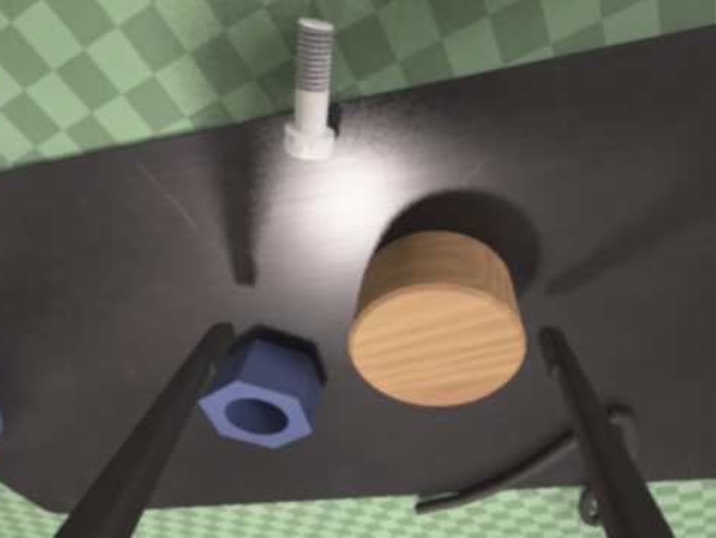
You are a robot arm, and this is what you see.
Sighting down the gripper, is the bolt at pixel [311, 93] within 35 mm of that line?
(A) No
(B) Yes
(A) No

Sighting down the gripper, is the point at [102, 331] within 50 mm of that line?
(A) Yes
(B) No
(B) No

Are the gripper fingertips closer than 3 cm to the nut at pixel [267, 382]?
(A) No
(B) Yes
(A) No

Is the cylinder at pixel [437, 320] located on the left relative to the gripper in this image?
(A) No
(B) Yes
(A) No

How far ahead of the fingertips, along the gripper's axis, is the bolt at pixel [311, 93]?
0.7 cm

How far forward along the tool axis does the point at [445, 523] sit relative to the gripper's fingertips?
1.1 cm

